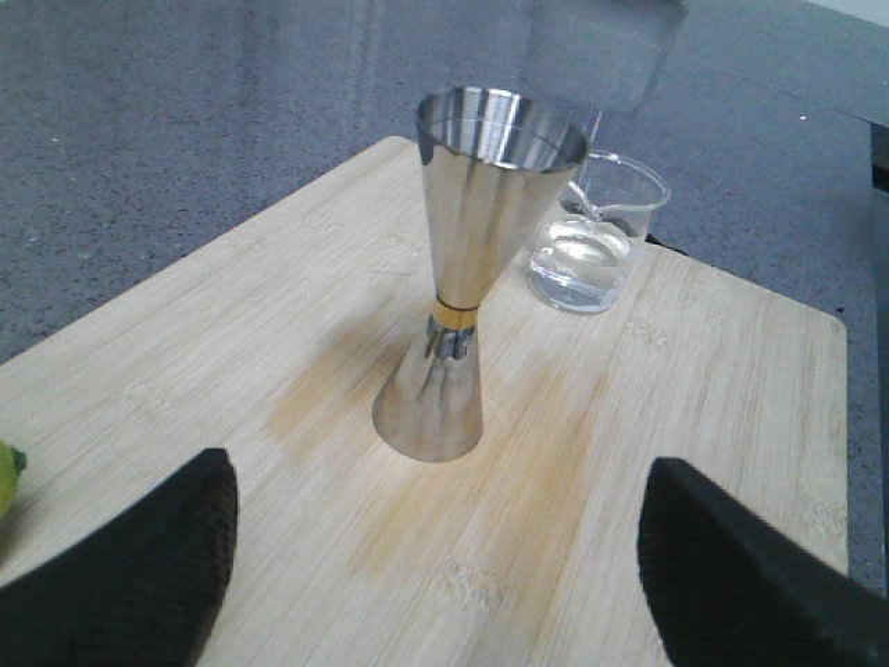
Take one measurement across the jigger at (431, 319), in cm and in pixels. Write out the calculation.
Physical size ≈ 12.2 cm
Edge pixels: (386, 441), (515, 95)
Size in the image = √((515 − 386)² + (441 − 95)²) = 369 px
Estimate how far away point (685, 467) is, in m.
0.11
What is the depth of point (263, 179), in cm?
38.7
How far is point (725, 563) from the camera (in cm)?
8.7
